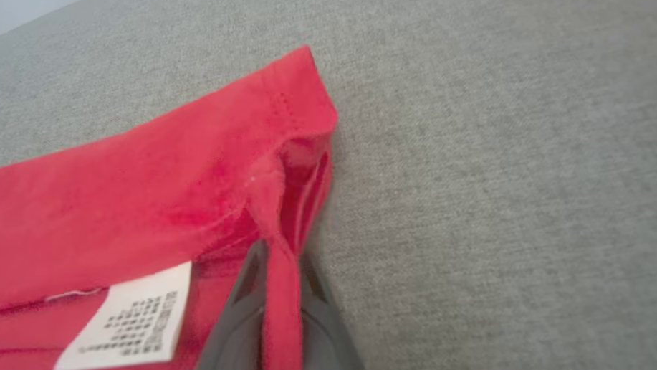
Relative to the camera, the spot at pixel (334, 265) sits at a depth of 10 centimetres.
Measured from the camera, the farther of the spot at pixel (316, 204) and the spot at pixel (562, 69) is the spot at pixel (562, 69).
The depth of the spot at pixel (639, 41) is 13 centimetres.
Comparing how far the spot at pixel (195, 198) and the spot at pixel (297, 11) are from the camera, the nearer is the spot at pixel (195, 198).
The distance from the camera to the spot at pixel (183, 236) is 11 centimetres.
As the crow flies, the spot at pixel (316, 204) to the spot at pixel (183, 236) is 4 centimetres.
